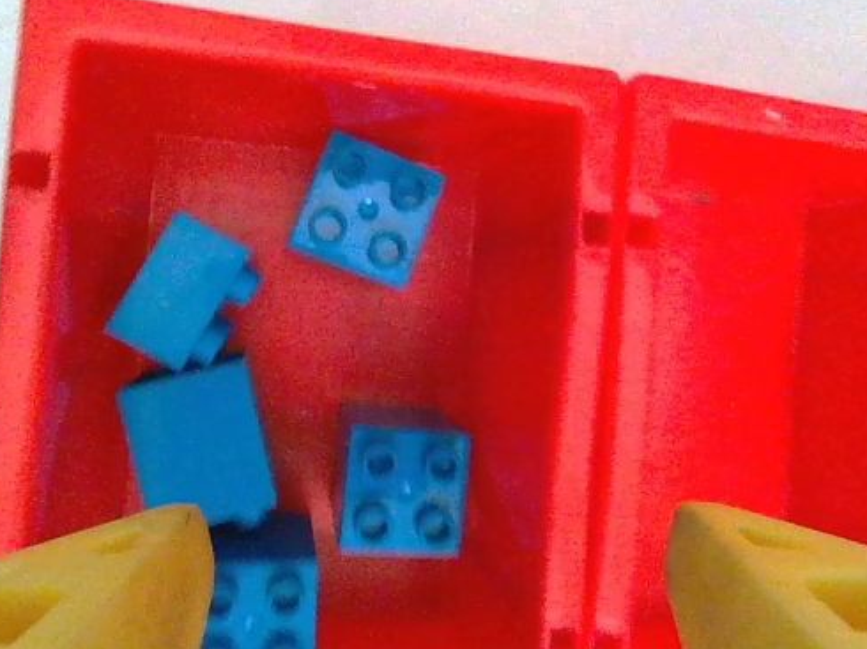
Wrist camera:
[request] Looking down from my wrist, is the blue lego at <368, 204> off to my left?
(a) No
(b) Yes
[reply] b
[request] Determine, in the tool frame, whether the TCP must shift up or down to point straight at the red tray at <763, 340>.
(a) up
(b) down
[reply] b
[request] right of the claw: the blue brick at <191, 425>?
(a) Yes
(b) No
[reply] b
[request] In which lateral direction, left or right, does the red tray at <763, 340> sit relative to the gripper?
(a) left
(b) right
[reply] b
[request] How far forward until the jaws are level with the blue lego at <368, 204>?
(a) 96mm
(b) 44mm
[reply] a
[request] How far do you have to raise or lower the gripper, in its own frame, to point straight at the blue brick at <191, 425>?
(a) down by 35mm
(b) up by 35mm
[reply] a
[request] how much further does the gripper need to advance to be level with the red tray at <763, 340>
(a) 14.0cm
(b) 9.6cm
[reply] a
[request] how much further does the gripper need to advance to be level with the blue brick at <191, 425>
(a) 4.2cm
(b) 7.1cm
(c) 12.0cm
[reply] b
